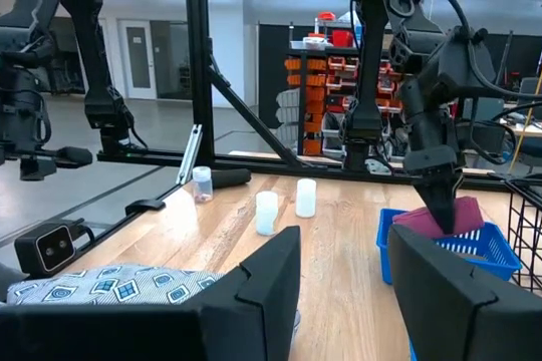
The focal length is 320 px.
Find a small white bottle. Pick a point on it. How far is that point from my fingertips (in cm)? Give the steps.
Where the fingertips would meet: at (345, 237), depth ≈ 10.9 cm
Small white bottle: at (202, 171), depth ≈ 60.0 cm
Ahead = object depth − fingertip depth = 60.0 − 10.9 = 49.1 cm
Right of the fingertips ≈ -21.8 cm
Down from the fingertips ≈ -3.8 cm
Total distance = √(ahead² + right² + down²) = √(49.1² + (-21.8)² + (-3.8)²) = 53.9 cm
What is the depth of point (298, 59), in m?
2.540
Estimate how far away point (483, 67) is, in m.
0.348
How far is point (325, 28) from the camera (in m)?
3.402
